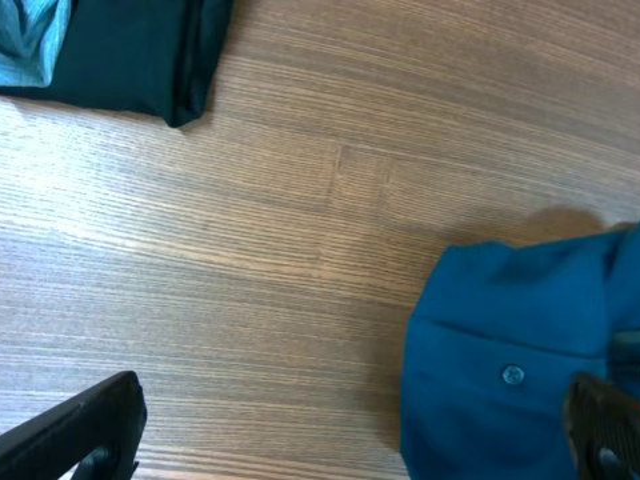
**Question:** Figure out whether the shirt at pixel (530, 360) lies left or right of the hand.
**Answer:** That's right.

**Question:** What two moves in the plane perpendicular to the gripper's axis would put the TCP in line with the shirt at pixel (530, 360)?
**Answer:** Move 110 mm right and 115 mm down.

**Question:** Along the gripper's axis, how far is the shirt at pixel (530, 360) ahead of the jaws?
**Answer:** 141 mm in the pointing direction.

